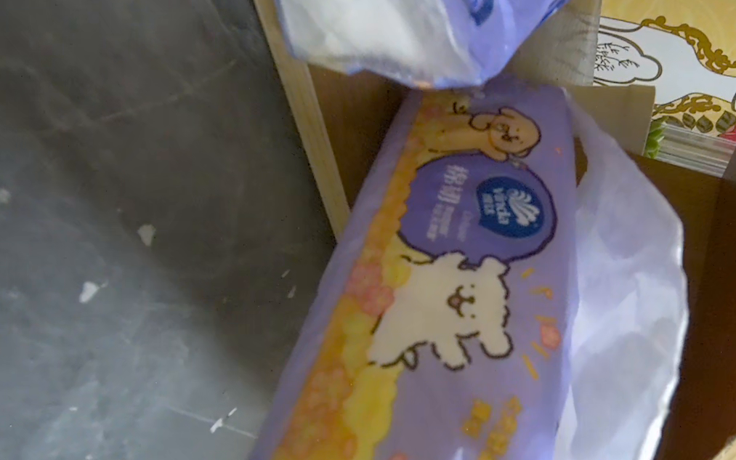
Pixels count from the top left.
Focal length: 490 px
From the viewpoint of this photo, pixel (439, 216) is 5 inches away.
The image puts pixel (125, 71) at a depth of 5 inches.
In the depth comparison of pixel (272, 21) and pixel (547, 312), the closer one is pixel (547, 312).
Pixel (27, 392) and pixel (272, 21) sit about 4 inches from each other.
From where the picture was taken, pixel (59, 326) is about 5 inches away.
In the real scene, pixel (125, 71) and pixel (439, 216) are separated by 3 inches, point to point.
